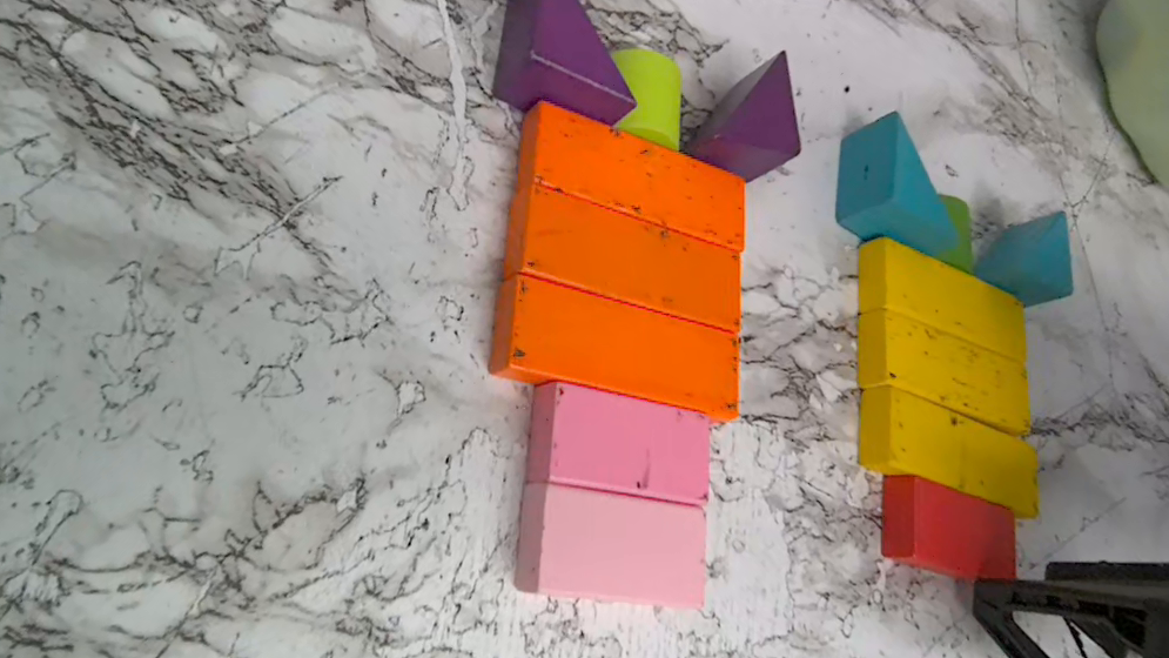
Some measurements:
will need to grip the red block at column 952, row 535, how wide is it
Use centimetres.

From the image, the width of the red block at column 952, row 535 is estimated at 3.2 centimeters.

Which is nearer in depth, the red block at column 952, row 535 or the purple triangle at column 552, row 65?

The nearer to the camera, of the red block at column 952, row 535 and the purple triangle at column 552, row 65, is the purple triangle.

